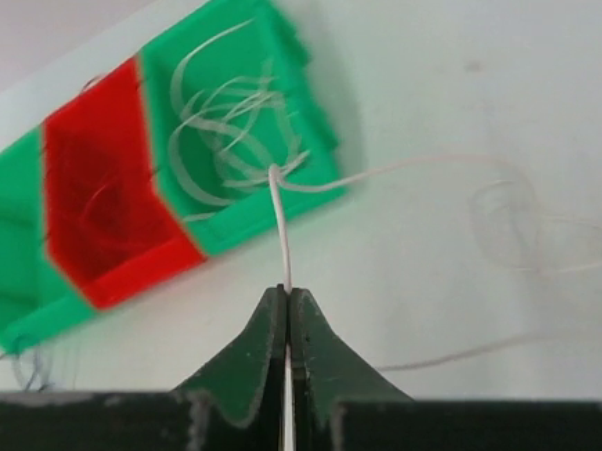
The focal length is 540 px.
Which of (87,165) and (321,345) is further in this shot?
(87,165)

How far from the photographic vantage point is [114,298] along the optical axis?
0.443m

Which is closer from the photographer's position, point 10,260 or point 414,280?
point 414,280

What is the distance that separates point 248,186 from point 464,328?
0.666 ft

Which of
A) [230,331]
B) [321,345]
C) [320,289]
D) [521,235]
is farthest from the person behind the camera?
[230,331]

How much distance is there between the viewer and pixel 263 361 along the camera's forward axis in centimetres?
9.1

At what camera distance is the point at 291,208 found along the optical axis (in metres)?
0.383

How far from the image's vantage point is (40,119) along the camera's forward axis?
2.122 ft

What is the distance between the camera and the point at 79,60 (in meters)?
0.641

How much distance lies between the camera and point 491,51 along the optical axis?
1.243 ft

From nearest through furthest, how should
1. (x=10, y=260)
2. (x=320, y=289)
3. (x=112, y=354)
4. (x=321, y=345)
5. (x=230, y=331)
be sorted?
(x=321, y=345), (x=320, y=289), (x=230, y=331), (x=112, y=354), (x=10, y=260)

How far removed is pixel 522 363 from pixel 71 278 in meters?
0.342

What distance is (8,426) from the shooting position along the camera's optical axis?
0.107 feet

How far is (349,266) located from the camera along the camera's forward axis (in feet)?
1.259

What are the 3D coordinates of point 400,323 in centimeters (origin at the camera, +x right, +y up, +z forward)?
(6.5, -6.4, 35.3)

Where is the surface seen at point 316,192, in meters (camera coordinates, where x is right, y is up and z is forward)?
(0.010, 0.022, 0.374)

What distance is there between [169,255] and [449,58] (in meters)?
0.254

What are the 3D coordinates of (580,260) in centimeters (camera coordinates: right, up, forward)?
(16.1, -2.0, 31.1)

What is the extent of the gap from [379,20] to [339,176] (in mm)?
149

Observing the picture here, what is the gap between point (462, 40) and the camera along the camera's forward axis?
39.2cm

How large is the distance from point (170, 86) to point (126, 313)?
20.2 cm

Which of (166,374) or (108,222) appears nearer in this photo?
(166,374)

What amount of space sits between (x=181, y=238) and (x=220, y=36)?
15.0 cm
